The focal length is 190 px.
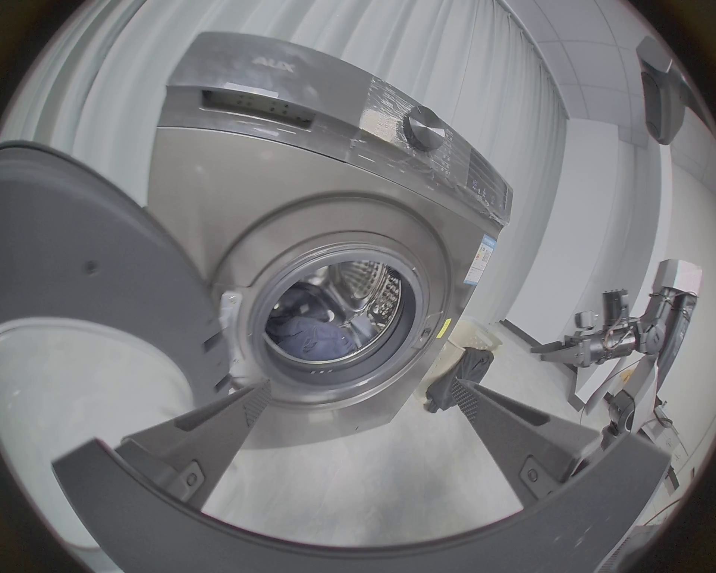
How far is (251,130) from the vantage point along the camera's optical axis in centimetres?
14.3

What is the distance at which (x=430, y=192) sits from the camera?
9.85 inches

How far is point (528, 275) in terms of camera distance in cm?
176.5

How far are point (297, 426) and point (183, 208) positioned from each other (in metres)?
0.503

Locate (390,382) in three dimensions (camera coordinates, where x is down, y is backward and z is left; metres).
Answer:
(0.247, -0.456, -0.086)

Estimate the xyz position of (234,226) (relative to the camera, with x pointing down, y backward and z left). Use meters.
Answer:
(-0.065, -0.186, 0.134)

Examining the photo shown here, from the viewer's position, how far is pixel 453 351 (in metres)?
0.647

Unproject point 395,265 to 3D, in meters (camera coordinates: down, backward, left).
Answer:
(-0.031, -0.294, -0.059)

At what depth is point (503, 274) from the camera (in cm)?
148.7

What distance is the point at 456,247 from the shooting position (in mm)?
327

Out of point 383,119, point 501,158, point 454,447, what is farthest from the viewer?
point 501,158

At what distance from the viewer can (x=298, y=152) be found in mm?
172

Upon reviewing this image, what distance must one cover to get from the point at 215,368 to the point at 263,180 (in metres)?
0.221

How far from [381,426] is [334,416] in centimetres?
31.0

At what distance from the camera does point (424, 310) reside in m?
0.378

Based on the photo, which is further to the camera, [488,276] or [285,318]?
[488,276]

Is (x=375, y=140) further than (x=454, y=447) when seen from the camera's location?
No

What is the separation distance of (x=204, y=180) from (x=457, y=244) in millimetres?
379

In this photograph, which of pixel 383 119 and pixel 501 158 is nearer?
pixel 383 119

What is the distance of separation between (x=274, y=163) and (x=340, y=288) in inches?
18.89

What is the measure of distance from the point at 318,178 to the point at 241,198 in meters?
0.085

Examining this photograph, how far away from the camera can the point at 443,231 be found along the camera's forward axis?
29.8 centimetres

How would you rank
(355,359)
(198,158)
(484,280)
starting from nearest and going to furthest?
(198,158), (355,359), (484,280)
